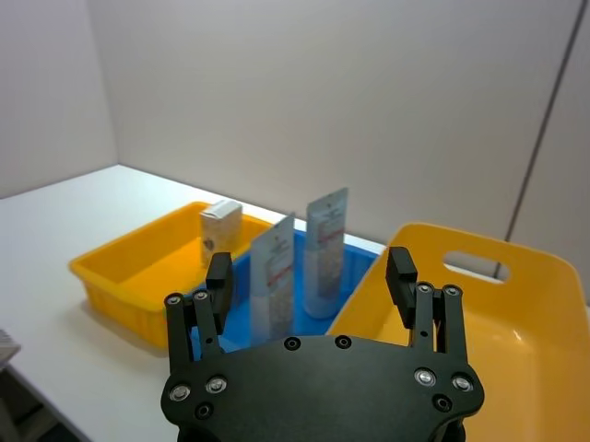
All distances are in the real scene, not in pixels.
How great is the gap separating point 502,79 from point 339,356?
0.50 metres

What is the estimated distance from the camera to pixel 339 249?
450 mm

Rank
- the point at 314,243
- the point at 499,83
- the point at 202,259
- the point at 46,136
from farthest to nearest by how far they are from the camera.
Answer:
1. the point at 46,136
2. the point at 202,259
3. the point at 499,83
4. the point at 314,243

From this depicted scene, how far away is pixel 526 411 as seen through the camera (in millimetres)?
324

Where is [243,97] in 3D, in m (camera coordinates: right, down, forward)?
(-0.100, -0.233, 0.687)

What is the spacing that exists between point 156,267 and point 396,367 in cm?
52.1

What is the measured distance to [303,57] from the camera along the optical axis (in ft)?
1.95

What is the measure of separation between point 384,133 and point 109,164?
78.4 cm

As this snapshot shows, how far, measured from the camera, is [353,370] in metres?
0.10

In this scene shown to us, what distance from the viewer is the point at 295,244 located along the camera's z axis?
54.9cm

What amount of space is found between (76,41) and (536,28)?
0.92m

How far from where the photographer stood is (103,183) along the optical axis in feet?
2.79

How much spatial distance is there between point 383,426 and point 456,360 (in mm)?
34

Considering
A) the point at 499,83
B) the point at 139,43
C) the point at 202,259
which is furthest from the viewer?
the point at 139,43

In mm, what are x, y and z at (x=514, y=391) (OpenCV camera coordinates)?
(209, 166, 344)

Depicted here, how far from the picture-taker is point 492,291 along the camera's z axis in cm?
41.7

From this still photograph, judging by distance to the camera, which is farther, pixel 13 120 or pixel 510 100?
pixel 13 120

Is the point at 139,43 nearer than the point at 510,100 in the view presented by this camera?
No

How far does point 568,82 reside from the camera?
0.44 m

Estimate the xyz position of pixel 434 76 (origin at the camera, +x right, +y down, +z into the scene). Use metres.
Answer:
(0.196, -0.203, 0.512)

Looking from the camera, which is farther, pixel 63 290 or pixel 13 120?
pixel 13 120

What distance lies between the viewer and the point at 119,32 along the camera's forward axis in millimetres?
782

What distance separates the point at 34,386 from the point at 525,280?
0.54 m
